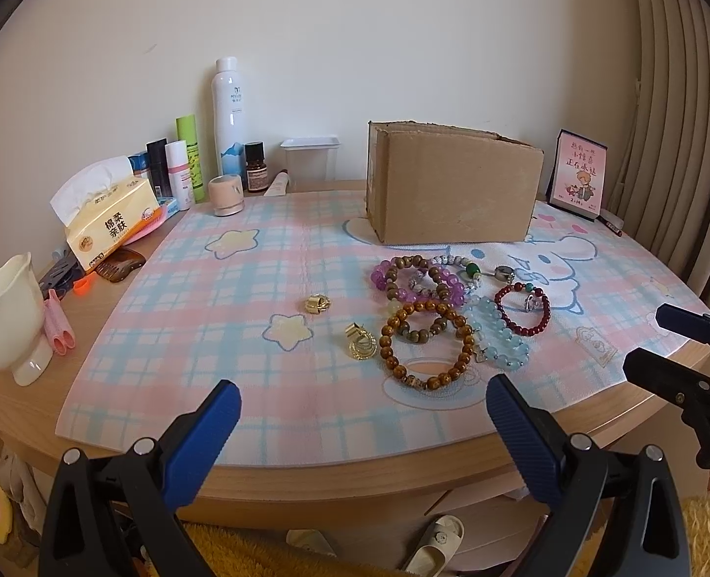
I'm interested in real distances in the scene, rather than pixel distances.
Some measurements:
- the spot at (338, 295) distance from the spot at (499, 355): 126 millimetres.
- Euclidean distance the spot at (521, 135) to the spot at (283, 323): 600 millimetres.
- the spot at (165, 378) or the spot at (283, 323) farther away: The spot at (283, 323).
